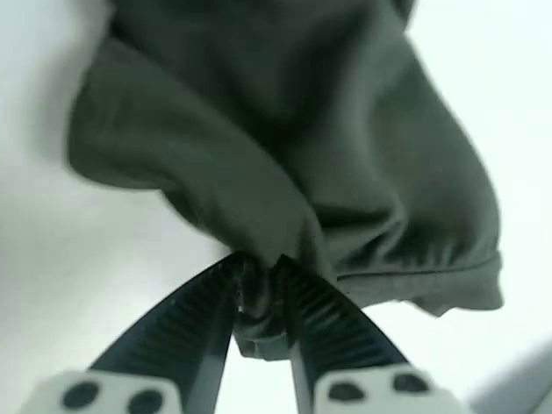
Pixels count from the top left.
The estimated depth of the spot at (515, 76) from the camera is 17.1 cm.
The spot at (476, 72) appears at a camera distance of 16.9 cm.
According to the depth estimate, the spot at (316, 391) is 7.4 cm from the camera.
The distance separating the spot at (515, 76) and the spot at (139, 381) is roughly 18.5 cm.
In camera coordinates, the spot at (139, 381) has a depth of 7.4 cm.
